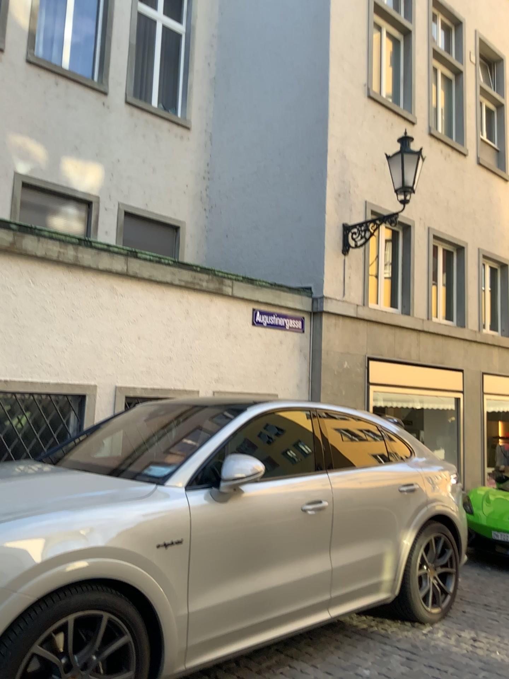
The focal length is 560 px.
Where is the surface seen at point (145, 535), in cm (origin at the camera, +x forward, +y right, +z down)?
(263, -50, 95)

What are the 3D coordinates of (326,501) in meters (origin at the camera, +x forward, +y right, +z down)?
(3.53, 0.45, 1.06)

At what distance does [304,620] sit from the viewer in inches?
130

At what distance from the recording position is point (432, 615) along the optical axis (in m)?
4.19

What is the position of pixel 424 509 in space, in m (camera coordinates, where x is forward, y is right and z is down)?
(4.26, 1.29, 1.34)

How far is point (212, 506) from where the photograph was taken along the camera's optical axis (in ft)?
9.63

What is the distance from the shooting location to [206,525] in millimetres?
2883

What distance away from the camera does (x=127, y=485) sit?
2.91 meters

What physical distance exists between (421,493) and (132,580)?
8.14ft

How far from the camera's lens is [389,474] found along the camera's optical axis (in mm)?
4062

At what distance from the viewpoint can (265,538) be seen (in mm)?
3154

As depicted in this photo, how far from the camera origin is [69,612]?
7.64ft

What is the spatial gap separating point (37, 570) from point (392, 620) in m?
2.93

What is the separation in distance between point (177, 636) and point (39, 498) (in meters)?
0.93

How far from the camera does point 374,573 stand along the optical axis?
380cm
